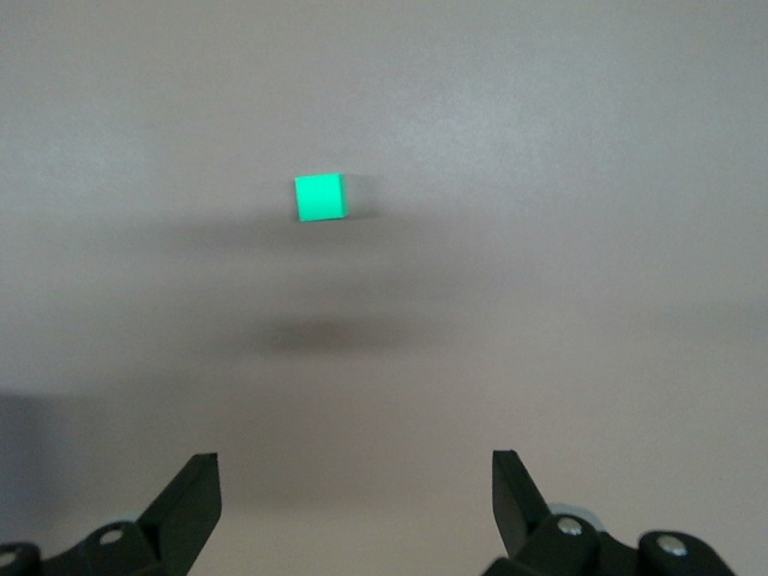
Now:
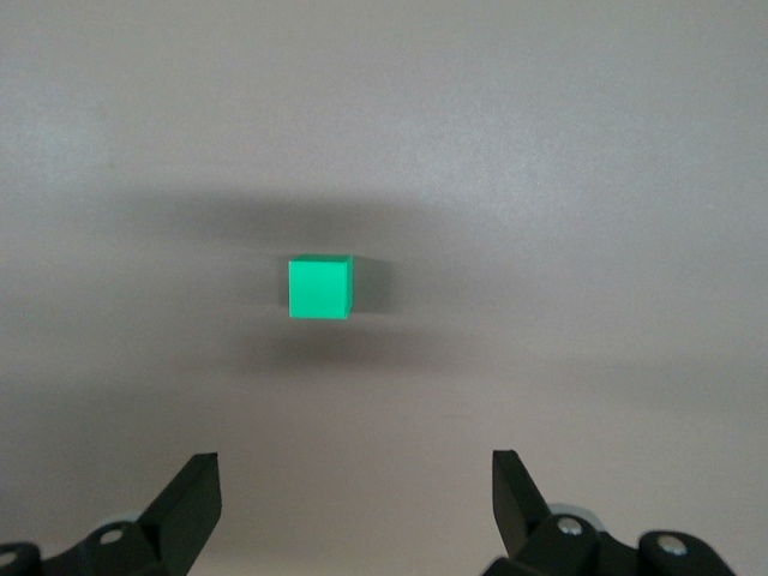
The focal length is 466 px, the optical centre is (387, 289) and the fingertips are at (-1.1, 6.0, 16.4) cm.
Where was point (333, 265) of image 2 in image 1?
[328, 176]
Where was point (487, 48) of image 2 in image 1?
out of view
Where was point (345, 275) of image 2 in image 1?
[338, 184]
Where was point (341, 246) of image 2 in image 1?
[334, 167]
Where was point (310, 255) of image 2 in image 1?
[311, 174]
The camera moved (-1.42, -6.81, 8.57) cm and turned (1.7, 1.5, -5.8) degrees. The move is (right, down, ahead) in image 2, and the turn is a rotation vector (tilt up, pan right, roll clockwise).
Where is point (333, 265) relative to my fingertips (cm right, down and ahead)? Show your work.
Same point in image 1: (328, 176)
Lens distortion: small
With the camera's turn undone = (328, 176) rotated by (-1.7, -1.5, 5.8) degrees = (327, 184)
Disparity in y = 184 − 265 = -81 px
Pixels from centre = 184 − 289 = -105 px
Depth = (focal length × move down − pixels from centre × move ahead) / disparity = (466 × (-6.81) − (-105) × 8.57) / (-81) = (-3173.46 − (-899.85)) / (-81) = -2273.61 / (-81) = 28.1 cm
Right of the camera = (x − centre x) × depth / focal length = (333 − 387) × 28.1 / 466 = -3.3 cm
Down from the camera = (y − centre y) × depth / focal length = (265 − 289) × 28.1 / 466 = -1.4 cm
Offset = (right, down, depth) − fingertips = (-3.3, -1.4, 28.1) − (-1.1, 6.0, 16.4) = (-2.2, -7.4, 11.7) cm
Between the fingers? no
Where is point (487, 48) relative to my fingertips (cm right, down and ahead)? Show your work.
Same point in image 1: out of view, so can't triangulate
Estimated depth ≈ 28.0 cm
Right of the camera ≈ 6.1 cm
Down from the camera ≈ -14.7 cm
Offset = (right, down, depth) − fingertips = (6.1, -14.7, 28.0) − (-1.1, 6.0, 16.4) = (7.2, -20.7, 11.6) cm
Between the fingers? no
